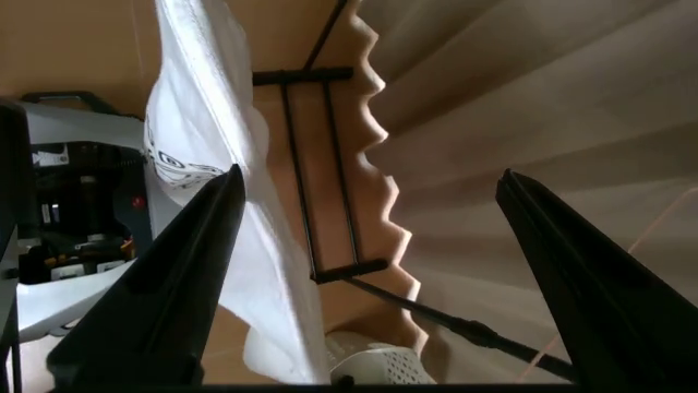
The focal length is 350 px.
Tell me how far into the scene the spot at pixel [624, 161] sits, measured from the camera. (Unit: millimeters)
541 millimeters.

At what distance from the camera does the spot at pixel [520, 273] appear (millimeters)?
793 millimeters.

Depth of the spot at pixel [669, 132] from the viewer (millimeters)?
483 millimeters.

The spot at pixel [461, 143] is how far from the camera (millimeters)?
950 millimeters.

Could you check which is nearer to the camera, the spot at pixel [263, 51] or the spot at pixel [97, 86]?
The spot at pixel [97, 86].

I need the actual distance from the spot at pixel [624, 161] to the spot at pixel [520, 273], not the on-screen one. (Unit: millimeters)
344 millimeters.

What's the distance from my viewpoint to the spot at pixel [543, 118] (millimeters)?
689 millimeters.

